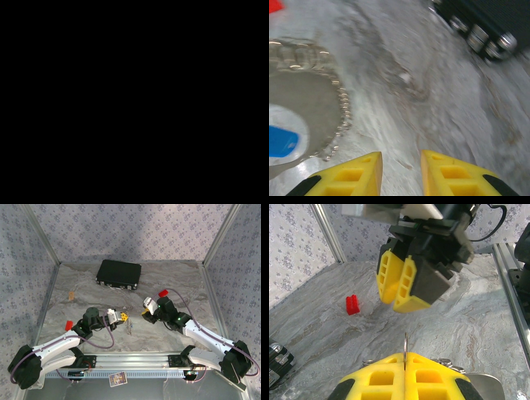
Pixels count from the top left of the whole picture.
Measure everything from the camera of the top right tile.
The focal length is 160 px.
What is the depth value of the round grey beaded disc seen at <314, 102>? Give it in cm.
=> 26.8 cm.
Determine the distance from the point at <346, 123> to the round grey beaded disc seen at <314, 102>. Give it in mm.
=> 70 mm.
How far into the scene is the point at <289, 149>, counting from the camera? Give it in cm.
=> 22.8 cm.
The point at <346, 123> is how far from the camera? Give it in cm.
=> 25.3 cm.
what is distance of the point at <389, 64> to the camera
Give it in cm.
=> 30.4 cm.
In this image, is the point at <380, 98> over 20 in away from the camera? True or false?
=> False.
